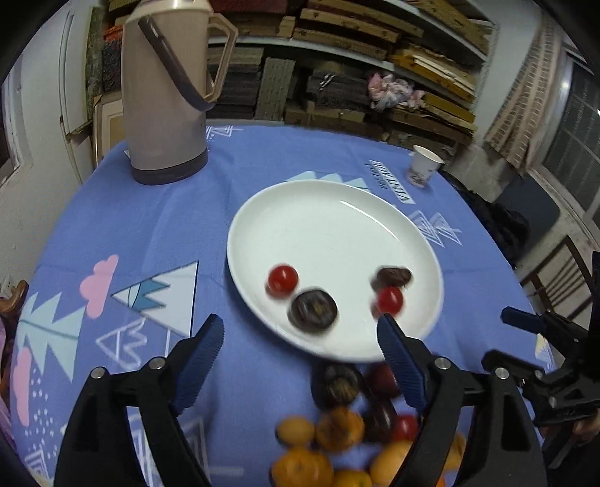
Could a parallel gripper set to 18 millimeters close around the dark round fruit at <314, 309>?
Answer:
no
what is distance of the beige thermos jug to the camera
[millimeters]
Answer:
228
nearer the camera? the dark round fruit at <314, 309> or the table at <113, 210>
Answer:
dark round fruit
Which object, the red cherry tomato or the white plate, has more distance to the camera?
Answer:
white plate
